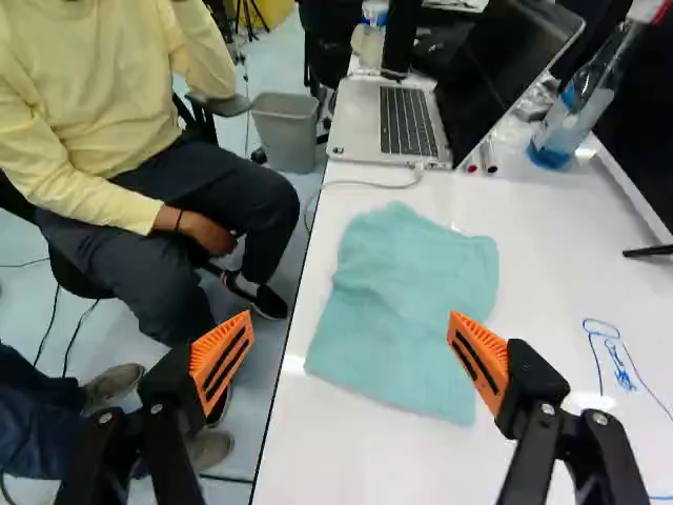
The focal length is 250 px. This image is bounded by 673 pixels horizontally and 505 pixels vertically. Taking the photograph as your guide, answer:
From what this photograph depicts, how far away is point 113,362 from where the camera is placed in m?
0.955

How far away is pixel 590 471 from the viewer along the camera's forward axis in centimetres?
8.8

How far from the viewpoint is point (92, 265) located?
1.682ft

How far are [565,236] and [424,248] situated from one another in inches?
9.18

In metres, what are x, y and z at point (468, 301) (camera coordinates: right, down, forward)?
(0.130, 0.042, 0.268)

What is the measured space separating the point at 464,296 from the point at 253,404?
2.967 feet

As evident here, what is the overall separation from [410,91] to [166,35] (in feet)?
1.863

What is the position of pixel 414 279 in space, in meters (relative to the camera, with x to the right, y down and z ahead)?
(0.075, 0.019, 0.276)

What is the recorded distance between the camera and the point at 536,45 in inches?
12.93

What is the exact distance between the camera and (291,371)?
0.243 metres

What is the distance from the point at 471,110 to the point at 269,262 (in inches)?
25.33

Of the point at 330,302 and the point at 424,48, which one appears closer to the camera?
the point at 330,302

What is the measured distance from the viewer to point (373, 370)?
0.229 m

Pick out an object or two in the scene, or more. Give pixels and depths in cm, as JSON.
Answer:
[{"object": "white bench", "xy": [347, 453], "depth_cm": 20.6}, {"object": "open laptop", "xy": [394, 120], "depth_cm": 50.5}, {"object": "green towel", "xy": [410, 296], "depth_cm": 26.4}]

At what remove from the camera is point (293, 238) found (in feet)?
4.322

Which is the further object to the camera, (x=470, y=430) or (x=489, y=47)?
(x=489, y=47)

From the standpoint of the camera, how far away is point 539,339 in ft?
0.903

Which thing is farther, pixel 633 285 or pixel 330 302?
pixel 633 285
